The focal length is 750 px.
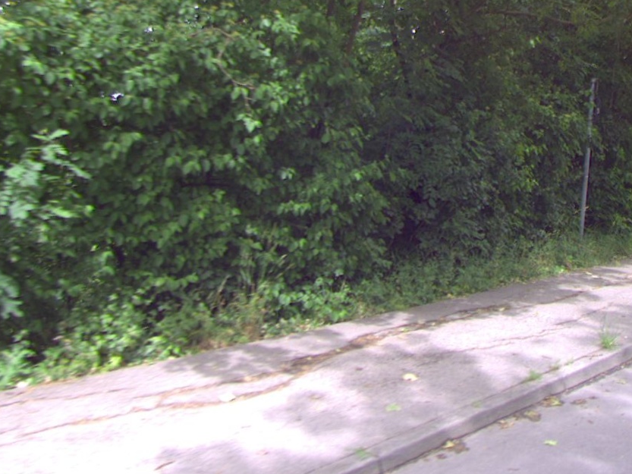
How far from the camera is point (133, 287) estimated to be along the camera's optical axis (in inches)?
236

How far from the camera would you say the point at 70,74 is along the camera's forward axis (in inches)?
200

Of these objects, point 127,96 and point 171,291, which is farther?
point 171,291

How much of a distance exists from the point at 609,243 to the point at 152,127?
327 inches

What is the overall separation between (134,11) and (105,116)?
3.12 ft

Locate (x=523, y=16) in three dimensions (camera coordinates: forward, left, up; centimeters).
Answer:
(1263, -359, 366)

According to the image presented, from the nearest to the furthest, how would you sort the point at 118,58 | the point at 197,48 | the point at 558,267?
1. the point at 118,58
2. the point at 197,48
3. the point at 558,267

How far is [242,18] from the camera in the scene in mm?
7233

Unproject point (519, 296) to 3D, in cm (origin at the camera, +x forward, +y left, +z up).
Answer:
(785, -213, -59)

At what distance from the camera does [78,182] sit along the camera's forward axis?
5899mm

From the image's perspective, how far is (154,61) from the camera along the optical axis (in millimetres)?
5541

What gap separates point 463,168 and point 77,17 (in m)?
4.91

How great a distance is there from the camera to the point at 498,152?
30.8 feet

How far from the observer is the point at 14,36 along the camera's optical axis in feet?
16.6

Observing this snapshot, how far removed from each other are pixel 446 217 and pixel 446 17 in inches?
92.9

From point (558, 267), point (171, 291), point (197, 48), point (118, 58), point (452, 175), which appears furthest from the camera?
point (558, 267)

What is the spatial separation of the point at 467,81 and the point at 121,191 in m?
5.18

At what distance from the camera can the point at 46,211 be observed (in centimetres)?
503

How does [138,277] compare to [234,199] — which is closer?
[138,277]

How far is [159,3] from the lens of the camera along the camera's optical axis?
20.0 feet

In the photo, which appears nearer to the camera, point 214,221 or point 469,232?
point 214,221

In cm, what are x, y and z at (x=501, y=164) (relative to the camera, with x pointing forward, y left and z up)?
(955, -239, 90)

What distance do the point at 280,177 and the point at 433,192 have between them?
2374 millimetres
